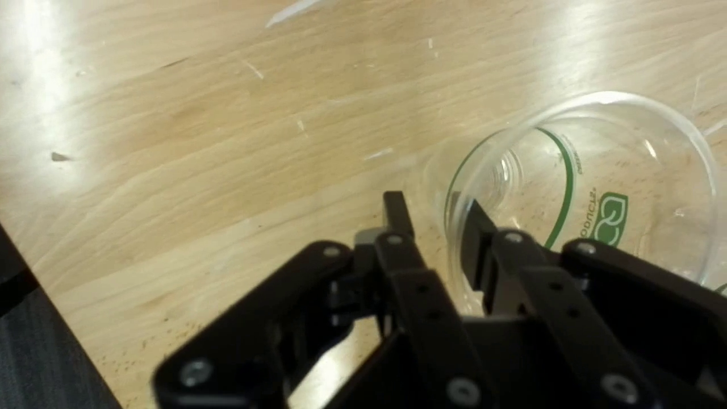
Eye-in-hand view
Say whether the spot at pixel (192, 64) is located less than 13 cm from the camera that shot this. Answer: No.
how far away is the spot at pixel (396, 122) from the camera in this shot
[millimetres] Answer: 233 mm.
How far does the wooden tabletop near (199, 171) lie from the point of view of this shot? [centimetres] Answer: 22.6 cm.
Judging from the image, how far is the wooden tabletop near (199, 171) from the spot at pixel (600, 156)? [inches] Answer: 8.8 in.
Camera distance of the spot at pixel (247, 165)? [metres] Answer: 0.229 m.
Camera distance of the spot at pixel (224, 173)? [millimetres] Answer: 228 mm.
